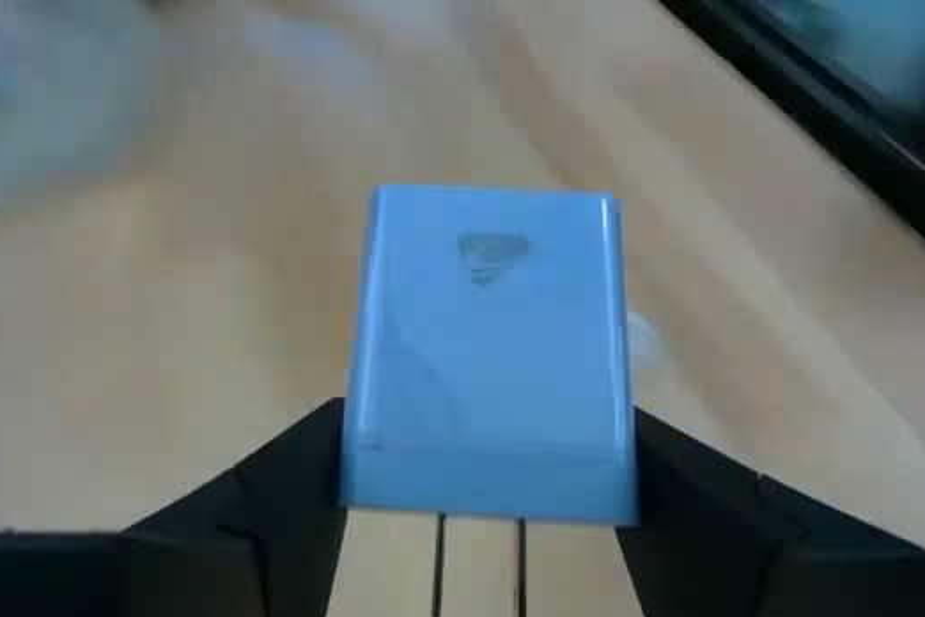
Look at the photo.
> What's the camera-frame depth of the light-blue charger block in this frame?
approximately 3 inches
